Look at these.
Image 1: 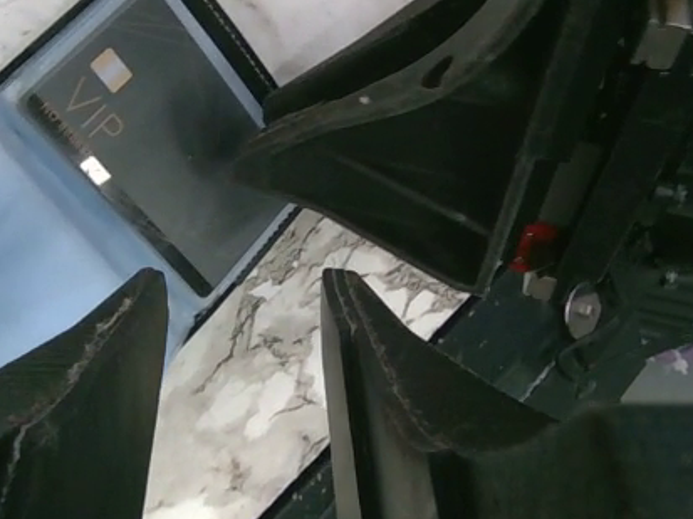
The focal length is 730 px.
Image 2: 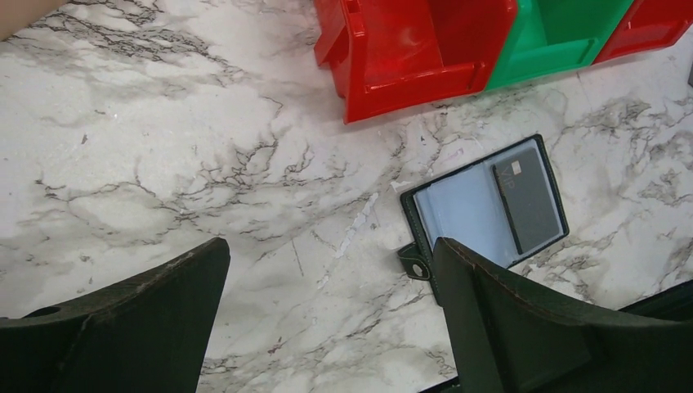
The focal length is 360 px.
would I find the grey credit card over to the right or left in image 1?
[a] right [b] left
b
